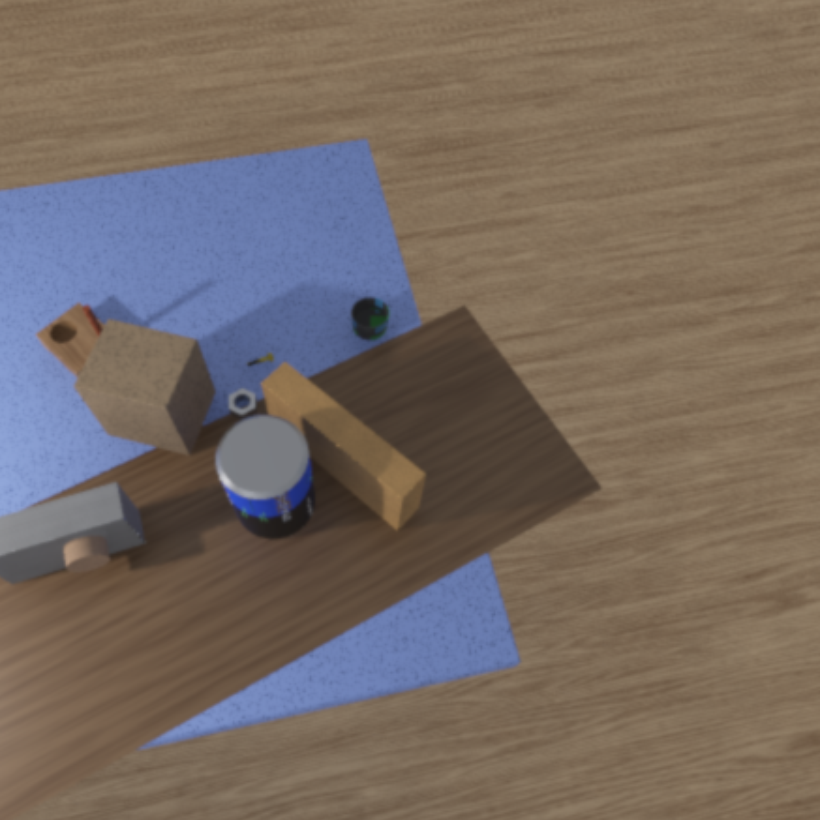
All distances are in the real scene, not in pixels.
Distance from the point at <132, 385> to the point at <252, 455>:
13.1 cm
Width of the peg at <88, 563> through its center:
3.4 cm
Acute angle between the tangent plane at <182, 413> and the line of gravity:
0 degrees
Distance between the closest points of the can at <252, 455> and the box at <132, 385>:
6.0 cm
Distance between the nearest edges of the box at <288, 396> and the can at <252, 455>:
1.7 cm
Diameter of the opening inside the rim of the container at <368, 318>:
3.7 cm
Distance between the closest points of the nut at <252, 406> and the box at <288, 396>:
1.8 cm
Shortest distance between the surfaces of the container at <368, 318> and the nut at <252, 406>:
12.6 cm
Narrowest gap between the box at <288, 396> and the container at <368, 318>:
10.2 cm
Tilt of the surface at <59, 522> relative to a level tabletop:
0 degrees
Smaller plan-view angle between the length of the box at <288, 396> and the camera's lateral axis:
40 degrees
